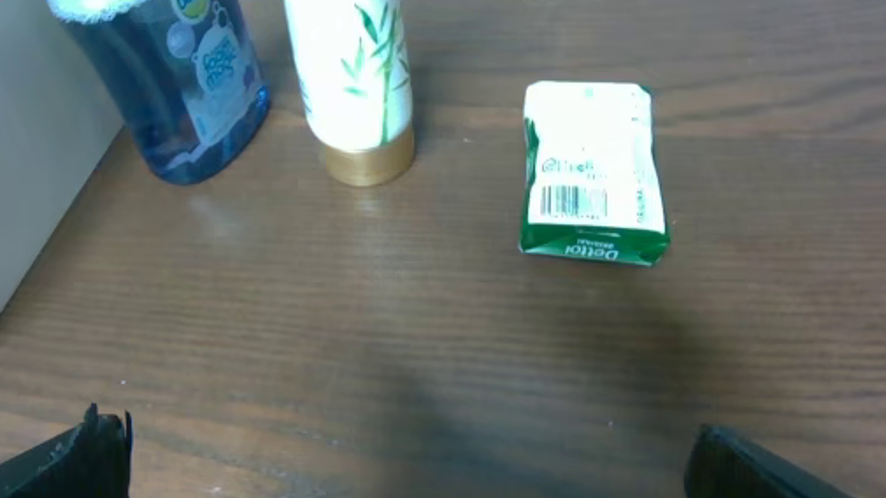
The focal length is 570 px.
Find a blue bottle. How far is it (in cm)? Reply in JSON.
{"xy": [142, 0], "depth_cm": 21.5}
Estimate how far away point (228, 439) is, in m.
0.207
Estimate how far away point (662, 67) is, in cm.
30.9
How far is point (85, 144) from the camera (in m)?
0.293
